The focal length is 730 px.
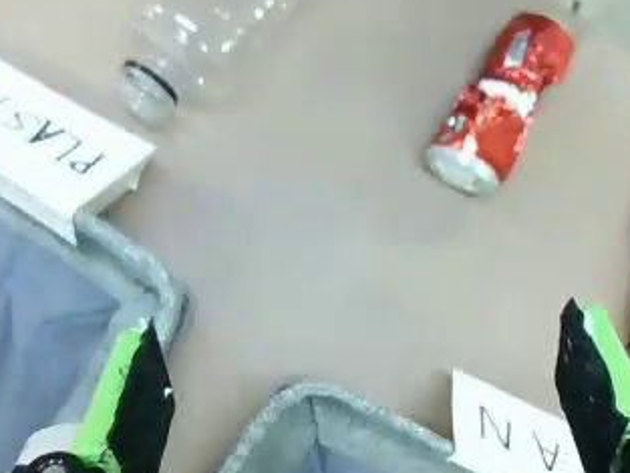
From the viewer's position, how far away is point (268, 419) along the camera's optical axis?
13.52 inches

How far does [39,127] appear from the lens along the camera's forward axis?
0.385 meters

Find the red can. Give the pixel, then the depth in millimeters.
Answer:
[500, 101], 451 millimeters

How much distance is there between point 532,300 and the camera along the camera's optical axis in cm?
47.6

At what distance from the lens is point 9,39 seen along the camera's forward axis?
1.498 ft

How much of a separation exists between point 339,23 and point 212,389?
258 millimetres

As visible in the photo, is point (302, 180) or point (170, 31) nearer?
point (170, 31)

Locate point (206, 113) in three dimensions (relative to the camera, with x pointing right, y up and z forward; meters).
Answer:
(-0.071, 0.079, 0.468)

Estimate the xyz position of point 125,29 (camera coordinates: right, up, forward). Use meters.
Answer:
(-0.128, 0.137, 0.470)

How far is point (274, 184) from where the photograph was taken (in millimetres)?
466

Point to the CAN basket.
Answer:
(288,439)

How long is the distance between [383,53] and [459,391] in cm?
23.3

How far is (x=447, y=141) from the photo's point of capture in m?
0.446

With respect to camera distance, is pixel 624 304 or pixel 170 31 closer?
pixel 170 31

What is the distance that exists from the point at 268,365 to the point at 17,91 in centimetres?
22.2

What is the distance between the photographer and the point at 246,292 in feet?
1.480

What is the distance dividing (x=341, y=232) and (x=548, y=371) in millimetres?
166

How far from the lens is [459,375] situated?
429 mm
